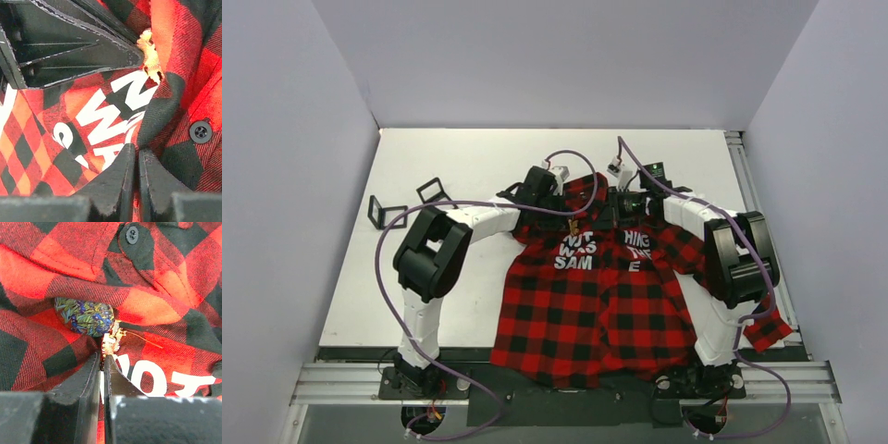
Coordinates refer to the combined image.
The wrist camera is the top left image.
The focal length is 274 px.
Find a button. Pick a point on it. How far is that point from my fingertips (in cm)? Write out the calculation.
Where the fingertips would meet: pixel (135, 151), depth ~ 14.9 cm
Button: pixel (200, 131), depth ~ 16.0 cm
Forward = object depth - fingertip depth = 16.0 - 14.9 = 1.1 cm
Right of the fingertips ~ 3.7 cm
Down from the fingertips ~ -1.0 cm
Distance = sqrt(forward**2 + right**2 + down**2) = sqrt(1.1**2 + 3.7**2 + (-1.0)**2) = 4.0 cm
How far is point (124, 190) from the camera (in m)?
0.085
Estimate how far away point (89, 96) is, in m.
0.235
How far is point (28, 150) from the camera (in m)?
0.362
